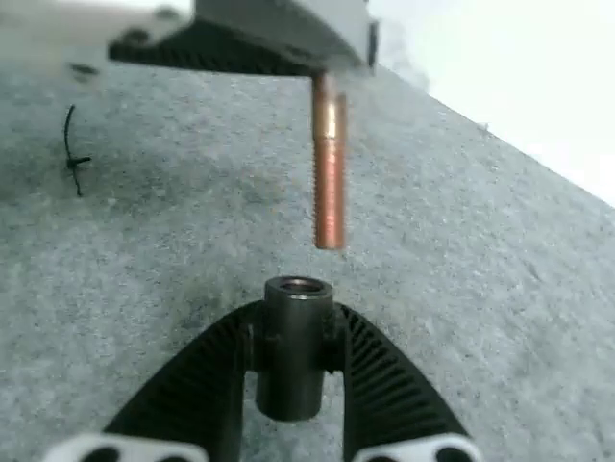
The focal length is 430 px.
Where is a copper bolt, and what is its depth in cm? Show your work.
Pixel: (328, 101)
Edge pixels: (329, 75), (329, 248)
Apparent size = 248 - 75 = 173 px
True size: about 4.8 cm
Distance from the camera = focal length * true size / apparent size = 430 * 4.8 / 173 = 11.9 cm
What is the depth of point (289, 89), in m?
0.43
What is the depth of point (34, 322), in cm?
20.0
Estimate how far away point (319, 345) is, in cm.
11.7
